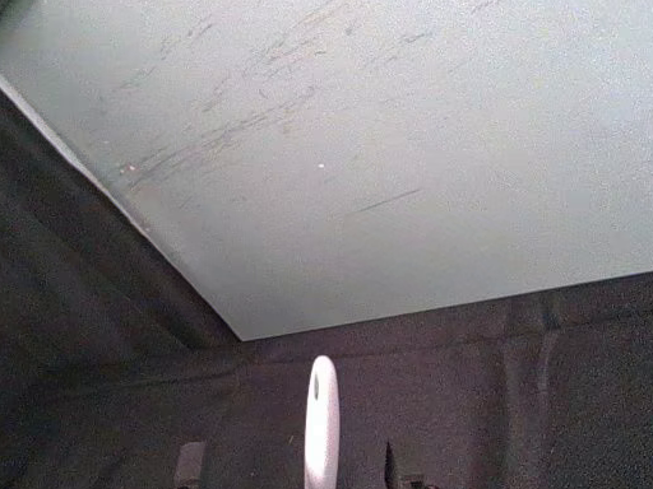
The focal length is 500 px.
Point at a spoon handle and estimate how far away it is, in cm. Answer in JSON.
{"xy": [320, 437], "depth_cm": 16.9}
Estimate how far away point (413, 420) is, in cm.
35.0
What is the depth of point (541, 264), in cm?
70.9
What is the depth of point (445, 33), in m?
0.554
